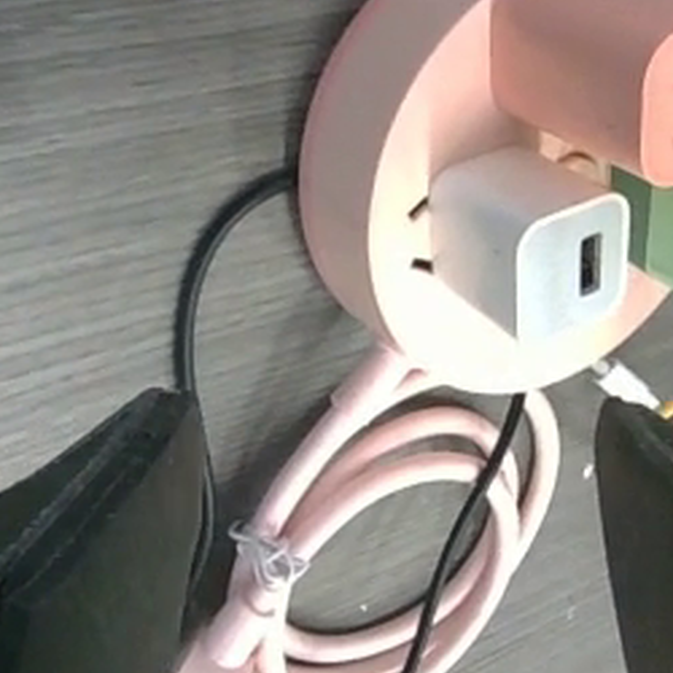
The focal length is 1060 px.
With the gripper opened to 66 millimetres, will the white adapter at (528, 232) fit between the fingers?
Yes
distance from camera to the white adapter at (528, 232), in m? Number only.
0.181
